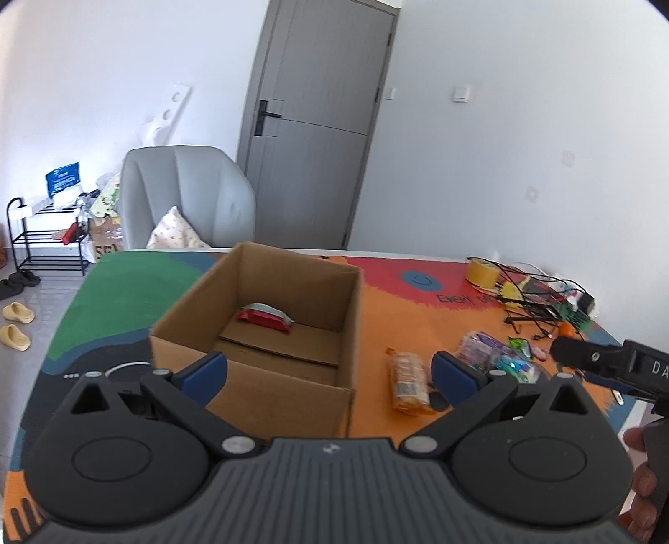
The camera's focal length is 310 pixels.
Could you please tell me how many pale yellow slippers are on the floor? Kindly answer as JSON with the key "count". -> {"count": 2}
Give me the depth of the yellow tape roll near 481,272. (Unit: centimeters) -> 67.0 centimetres.
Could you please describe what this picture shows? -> A black gripper with blue pads faces a colourful table with an open cardboard box, a packet and a pile of cables on it, in a room with a grey chair and a grey door.
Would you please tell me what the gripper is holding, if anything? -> Nothing, it's empty
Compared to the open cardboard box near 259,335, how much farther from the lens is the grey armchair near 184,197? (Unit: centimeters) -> 50.6 centimetres.
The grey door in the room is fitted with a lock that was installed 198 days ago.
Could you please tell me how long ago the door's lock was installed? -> 198 days ago
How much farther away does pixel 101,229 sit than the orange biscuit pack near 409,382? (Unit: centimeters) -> 103.4 centimetres.
